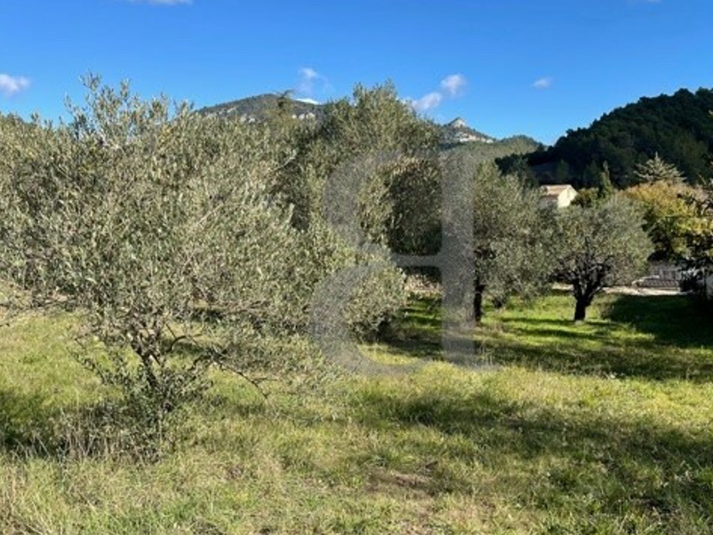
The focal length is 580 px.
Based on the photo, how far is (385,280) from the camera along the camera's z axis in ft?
47.2

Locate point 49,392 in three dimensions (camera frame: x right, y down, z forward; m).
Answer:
(-5.27, 2.17, 10.56)

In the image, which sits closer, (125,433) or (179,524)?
(179,524)

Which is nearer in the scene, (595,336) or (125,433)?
(125,433)

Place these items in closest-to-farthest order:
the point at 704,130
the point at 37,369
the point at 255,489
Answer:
1. the point at 255,489
2. the point at 37,369
3. the point at 704,130

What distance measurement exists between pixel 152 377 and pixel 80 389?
468 cm

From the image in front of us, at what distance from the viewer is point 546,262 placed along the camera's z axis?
72.2 ft

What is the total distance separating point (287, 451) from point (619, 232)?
70.2 feet

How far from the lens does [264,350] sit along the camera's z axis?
662 centimetres

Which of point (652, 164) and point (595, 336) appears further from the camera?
point (652, 164)

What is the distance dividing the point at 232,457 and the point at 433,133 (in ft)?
51.0

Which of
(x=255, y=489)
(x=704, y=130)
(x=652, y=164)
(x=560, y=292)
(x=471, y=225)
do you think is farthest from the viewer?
(x=704, y=130)

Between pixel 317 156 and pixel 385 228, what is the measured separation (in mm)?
3292

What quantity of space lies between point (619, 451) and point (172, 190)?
6.55 metres

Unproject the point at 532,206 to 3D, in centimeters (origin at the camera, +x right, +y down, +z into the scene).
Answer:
(744, -256, 2382)

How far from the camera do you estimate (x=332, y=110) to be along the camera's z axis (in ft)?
68.4

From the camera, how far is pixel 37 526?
508 cm

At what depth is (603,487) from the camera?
241 inches

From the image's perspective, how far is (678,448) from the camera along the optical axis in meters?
7.67

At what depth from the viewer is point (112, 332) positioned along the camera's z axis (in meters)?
5.82

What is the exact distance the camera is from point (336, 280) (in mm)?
10803

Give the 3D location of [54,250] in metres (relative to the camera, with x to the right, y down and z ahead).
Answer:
(-2.93, -0.17, 5.94)

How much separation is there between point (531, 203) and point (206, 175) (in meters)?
19.4
